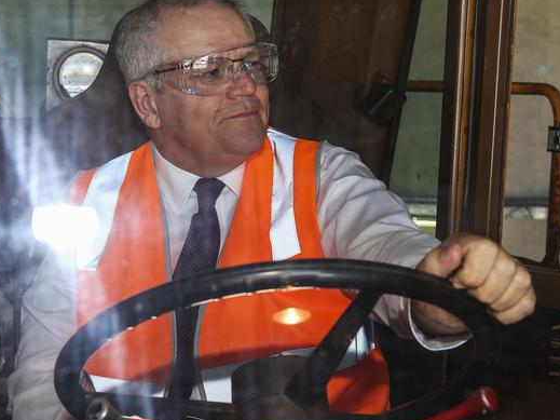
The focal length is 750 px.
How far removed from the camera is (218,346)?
1.03 meters

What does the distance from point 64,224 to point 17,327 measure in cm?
33

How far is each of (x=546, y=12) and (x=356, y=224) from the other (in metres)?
1.21

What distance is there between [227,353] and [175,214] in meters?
0.29

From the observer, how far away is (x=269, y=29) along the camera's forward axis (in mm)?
1354

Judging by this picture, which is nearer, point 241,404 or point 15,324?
point 241,404

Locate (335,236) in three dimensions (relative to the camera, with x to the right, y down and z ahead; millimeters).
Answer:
(90, 44, 1234)

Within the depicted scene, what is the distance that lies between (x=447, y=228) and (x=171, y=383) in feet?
1.64

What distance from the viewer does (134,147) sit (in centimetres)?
139

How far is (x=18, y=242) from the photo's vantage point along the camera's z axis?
1.39 meters

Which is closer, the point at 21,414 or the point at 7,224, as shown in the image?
the point at 21,414

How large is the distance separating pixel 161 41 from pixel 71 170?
29cm

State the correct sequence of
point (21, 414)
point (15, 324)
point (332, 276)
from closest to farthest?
point (332, 276), point (21, 414), point (15, 324)

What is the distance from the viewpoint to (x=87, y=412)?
2.55 feet

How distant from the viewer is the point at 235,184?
126 centimetres

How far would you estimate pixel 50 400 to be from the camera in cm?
111

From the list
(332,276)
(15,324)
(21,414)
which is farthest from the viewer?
(15,324)

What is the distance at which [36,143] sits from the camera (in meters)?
1.38

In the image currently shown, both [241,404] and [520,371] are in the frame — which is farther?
[520,371]

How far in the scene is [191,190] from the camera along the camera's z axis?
4.13 feet

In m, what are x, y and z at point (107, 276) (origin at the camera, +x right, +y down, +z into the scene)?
(-0.26, 0.10, 1.12)

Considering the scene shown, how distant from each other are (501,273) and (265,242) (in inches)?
18.5

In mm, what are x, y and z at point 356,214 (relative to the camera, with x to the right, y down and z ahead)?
(122, 7, 1205)
